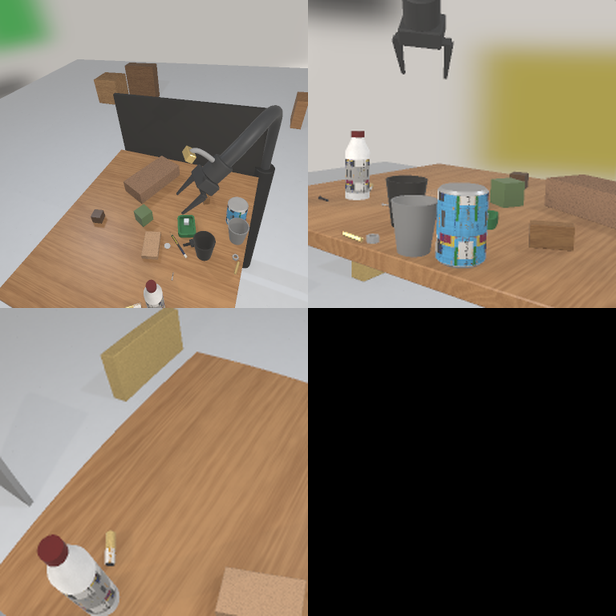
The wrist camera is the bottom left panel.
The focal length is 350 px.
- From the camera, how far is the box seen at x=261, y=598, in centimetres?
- Roughly 38.4 centimetres.
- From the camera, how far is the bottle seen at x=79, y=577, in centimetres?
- Roughly 35.3 centimetres.
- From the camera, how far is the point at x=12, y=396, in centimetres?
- Roughly 246.7 centimetres.
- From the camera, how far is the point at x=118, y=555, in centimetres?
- Roughly 48.8 centimetres.
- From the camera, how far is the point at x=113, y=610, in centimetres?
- Roughly 43.5 centimetres.
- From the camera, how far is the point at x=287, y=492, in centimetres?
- Roughly 49.6 centimetres.
